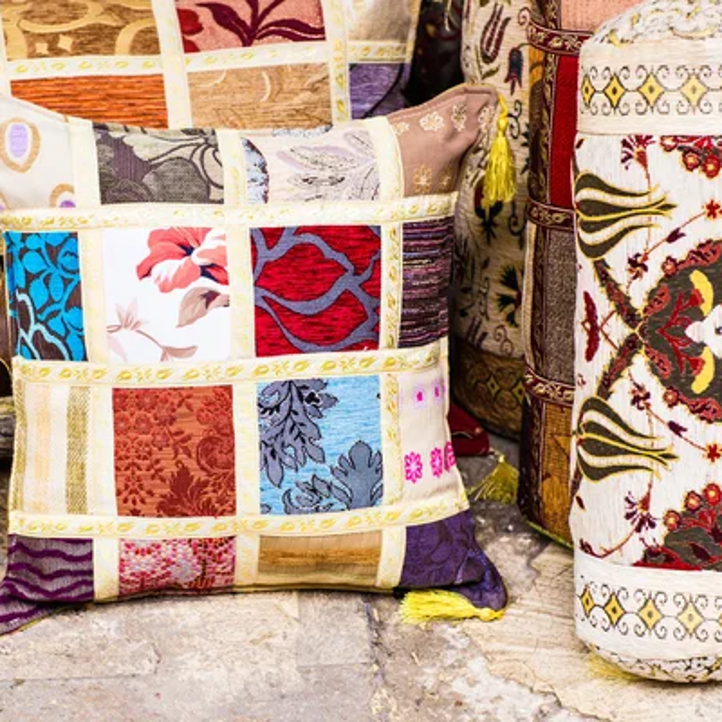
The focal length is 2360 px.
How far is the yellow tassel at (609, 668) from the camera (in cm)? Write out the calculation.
Edge pixels: (588, 654), (635, 680)
True span ≈ 4.7 cm
Apparent span = √((635 - 588)² + (680 - 654)²) = 54 px
Depth = focal length · true span / apparent span = 2360 · 4.7 / 54 = 205.4 cm
